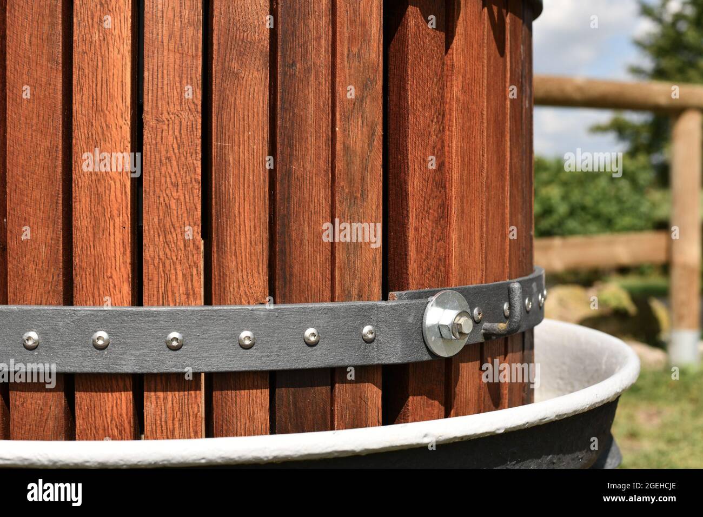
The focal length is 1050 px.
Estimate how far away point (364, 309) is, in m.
0.777
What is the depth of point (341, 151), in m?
0.781
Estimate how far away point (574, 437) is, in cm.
80.9
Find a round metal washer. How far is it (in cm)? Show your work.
Pixel: (435, 320)
Endpoints: (439, 356), (447, 290)
Apparent span = sqrt((447 - 439)^2 + (356 - 290)^2) = 66 px
Real span: about 5.0 cm
Depth = focal length * real span / apparent span = 1050 * 5.0 / 66 = 79.5 cm
